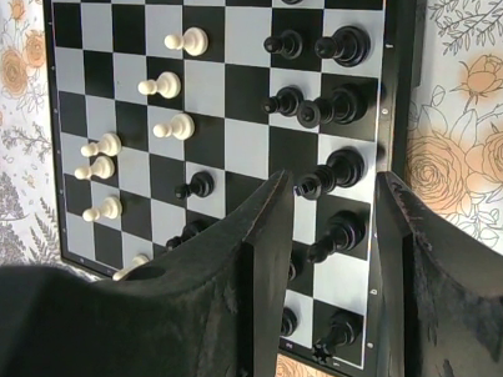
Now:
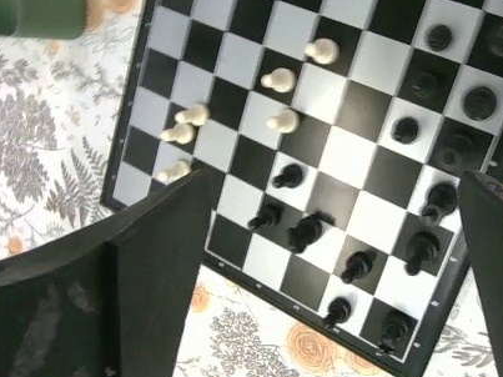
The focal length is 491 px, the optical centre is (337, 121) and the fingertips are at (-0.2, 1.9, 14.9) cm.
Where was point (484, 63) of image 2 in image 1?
out of view
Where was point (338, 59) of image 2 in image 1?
[209, 45]
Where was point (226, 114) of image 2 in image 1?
[135, 137]
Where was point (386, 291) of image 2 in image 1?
[323, 289]
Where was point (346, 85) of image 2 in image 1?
[225, 71]
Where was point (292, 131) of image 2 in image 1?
[190, 136]
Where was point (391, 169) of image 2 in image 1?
[289, 148]
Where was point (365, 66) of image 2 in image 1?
[236, 45]
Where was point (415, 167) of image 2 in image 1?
[311, 140]
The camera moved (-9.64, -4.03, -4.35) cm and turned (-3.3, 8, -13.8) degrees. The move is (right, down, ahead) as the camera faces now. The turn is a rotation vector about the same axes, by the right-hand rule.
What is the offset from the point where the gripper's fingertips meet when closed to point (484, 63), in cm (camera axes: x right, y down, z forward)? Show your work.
Same point in image 1: out of view, so can't triangulate
Depth by eye ≈ 27.6 cm
Right of the camera = (x - centre x) * depth / focal length = (484 - 337) * 27.6 / 491 = 8.3 cm
Down from the camera = (y - centre y) * depth / focal length = (63 - 121) * 27.6 / 491 = -3.3 cm
Offset = (right, down, depth) - fingertips = (8.3, -3.3, 27.6) - (-0.2, 1.9, 14.9) = (8.5, -5.2, 12.7) cm
Between the fingers? no
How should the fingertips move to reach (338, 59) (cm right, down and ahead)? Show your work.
Same point in image 1: (209, 45)
Lens distortion: small
Without the rotation = (209, 45) rotated by (3.3, -8, 13.8) degrees = (158, -27)
Parallax in x = 158 - 338 = -180 px
Pixels from centre = 158 - 337 = -179 px
Depth = (focal length * move right - pixels from centre * move ahead) / parallax = (491 * (-9.64) - (-179) * (-4.35)) / (-180) = (-4733.24 - 778.65) / (-180) = -5511.89 / (-180) = 30.6 cm
Right of the camera = (x - centre x) * depth / focal length = (338 - 337) * 30.6 / 491 = 0.1 cm
Down from the camera = (y - centre y) * depth / focal length = (59 - 121) * 30.6 / 491 = -3.9 cm
Offset = (right, down, depth) - fingertips = (0.1, -3.9, 30.6) - (-0.2, 1.9, 14.9) = (0.3, -5.8, 15.7) cm
Between the fingers? no
